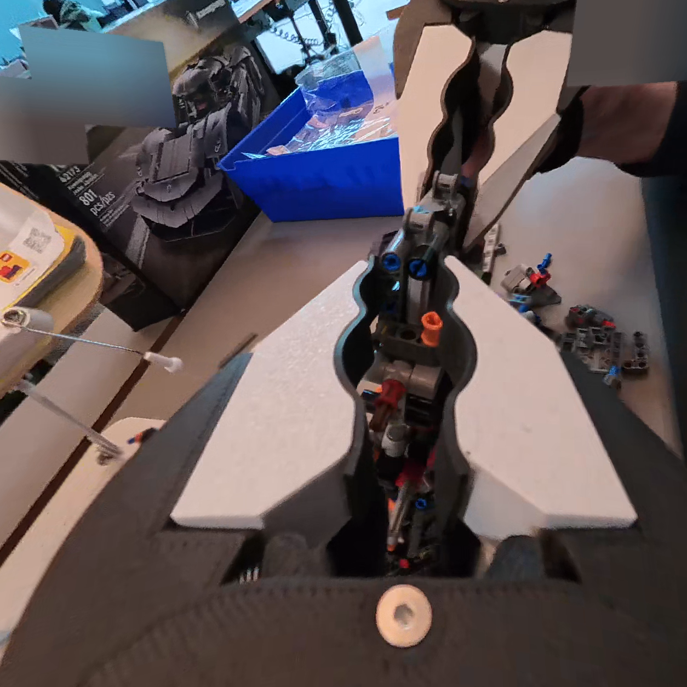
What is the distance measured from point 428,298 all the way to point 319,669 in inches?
3.85

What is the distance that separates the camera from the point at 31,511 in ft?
1.520

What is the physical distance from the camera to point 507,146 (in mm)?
156

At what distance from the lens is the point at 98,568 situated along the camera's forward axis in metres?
0.065

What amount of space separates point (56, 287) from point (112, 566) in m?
0.301

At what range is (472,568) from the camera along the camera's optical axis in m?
0.198

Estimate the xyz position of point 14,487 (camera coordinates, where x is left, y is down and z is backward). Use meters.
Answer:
(0.311, 0.134, -0.496)

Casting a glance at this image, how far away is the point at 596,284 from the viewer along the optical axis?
32.3cm

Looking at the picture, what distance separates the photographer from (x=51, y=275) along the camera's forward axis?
0.995 feet

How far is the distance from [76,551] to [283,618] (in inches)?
1.27

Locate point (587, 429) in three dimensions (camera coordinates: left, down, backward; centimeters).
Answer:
(-4.3, 1.4, -7.2)

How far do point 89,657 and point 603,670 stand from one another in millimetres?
56

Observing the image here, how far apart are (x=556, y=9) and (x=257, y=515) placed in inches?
8.57

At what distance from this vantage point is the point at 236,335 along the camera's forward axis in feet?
1.632

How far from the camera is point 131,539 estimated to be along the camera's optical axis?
68mm

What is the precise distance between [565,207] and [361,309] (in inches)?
14.79

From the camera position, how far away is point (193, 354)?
50.8cm

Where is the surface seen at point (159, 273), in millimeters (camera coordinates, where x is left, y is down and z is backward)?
(208, -87, -549)
